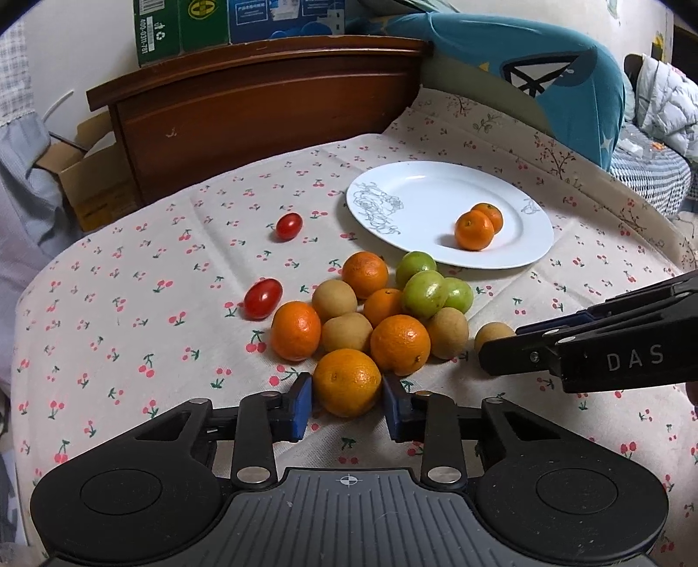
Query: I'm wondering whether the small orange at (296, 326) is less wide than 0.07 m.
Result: Yes
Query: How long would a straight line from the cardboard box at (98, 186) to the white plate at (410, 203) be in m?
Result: 0.50 m
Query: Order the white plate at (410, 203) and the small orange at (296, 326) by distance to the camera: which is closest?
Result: The small orange
